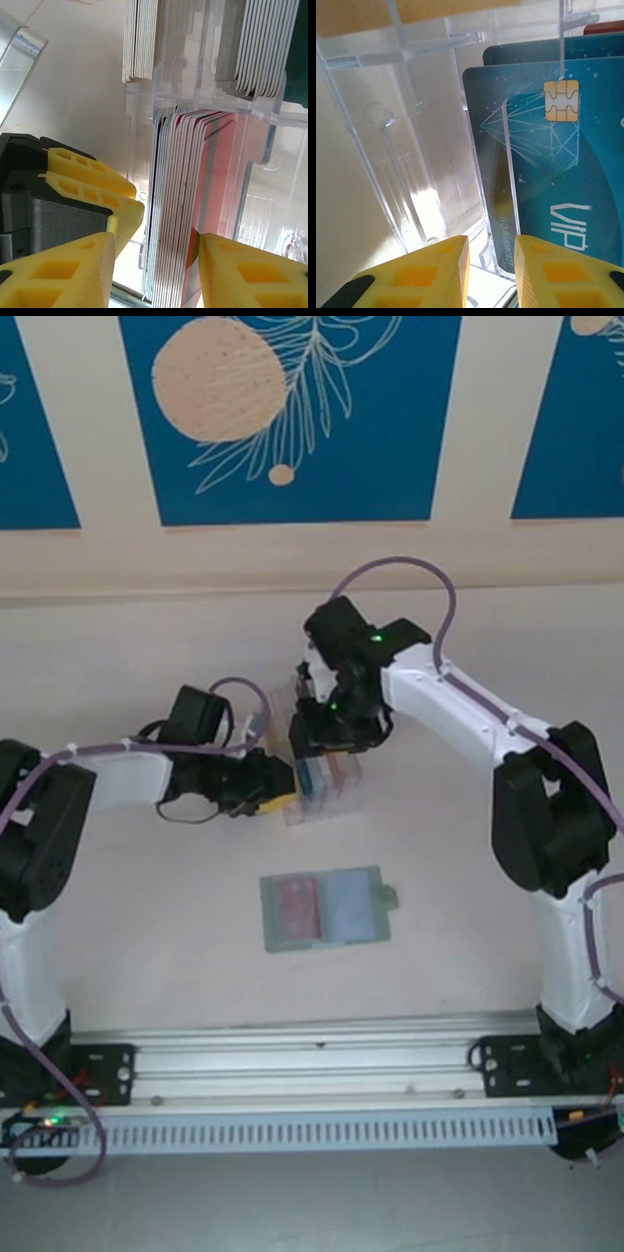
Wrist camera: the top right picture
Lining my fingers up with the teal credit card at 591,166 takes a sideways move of 28 millimetres to the right.
